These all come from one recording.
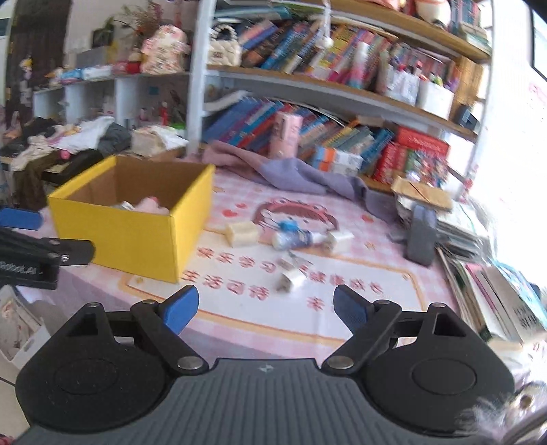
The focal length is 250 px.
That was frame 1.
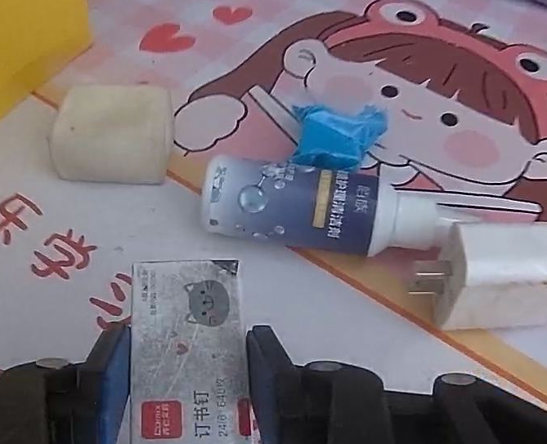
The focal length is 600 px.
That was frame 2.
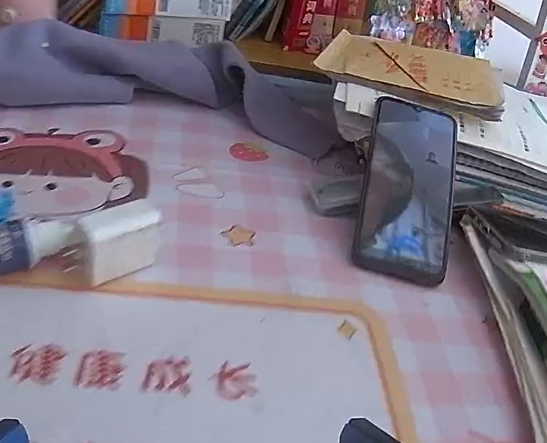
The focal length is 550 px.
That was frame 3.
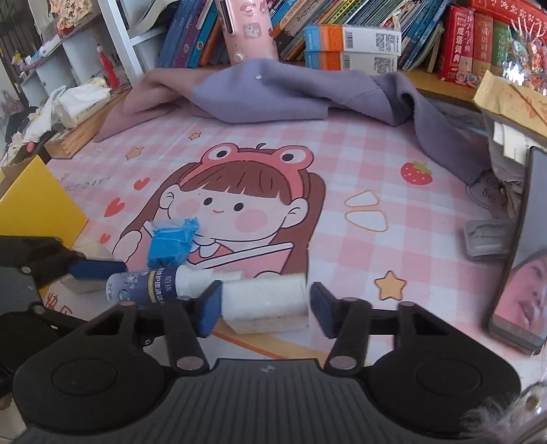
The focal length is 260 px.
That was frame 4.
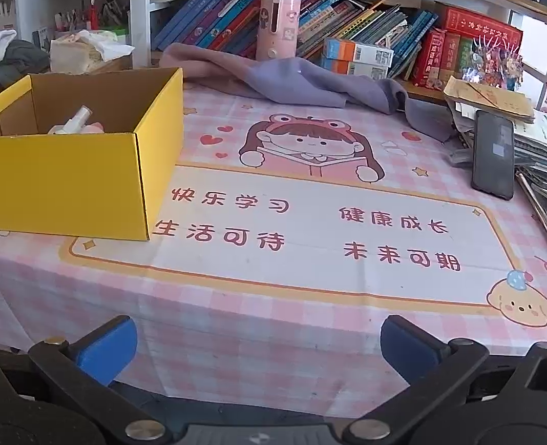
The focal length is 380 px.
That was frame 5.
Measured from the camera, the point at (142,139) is 32cm away.
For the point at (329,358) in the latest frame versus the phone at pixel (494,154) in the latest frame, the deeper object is the phone at pixel (494,154) in the latest frame.
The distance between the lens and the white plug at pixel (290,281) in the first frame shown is 37cm.
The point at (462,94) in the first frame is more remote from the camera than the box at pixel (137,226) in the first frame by 24cm.
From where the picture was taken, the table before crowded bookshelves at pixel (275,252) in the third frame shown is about 41cm away.
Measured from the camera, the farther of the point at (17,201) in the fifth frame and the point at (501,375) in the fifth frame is the point at (17,201) in the fifth frame.
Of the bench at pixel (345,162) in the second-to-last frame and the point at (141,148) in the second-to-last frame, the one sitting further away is the point at (141,148) in the second-to-last frame.
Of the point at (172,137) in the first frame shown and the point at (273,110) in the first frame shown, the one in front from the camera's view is the point at (172,137) in the first frame shown.
